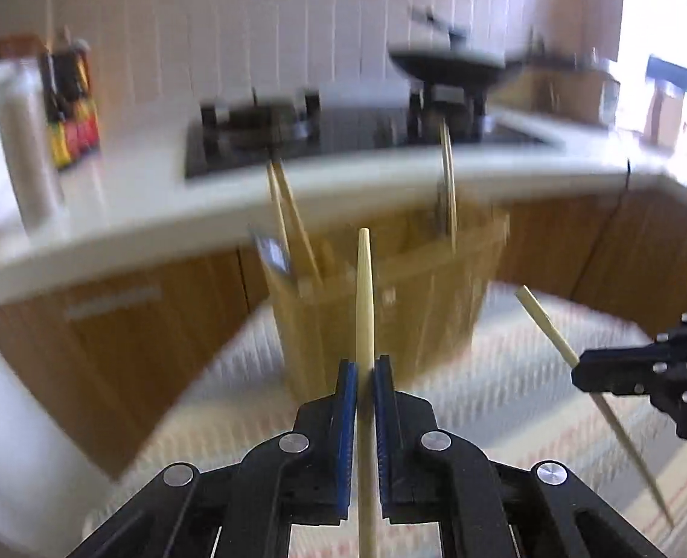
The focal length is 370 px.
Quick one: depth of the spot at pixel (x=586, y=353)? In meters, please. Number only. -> 0.153
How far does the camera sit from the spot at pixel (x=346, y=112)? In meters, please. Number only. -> 0.763
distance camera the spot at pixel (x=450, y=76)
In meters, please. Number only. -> 0.646
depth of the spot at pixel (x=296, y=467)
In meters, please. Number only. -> 0.071
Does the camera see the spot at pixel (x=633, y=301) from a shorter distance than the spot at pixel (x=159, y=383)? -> No.
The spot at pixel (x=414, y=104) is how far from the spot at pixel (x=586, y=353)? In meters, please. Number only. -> 0.715
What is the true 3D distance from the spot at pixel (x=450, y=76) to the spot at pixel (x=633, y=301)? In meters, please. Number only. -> 0.876
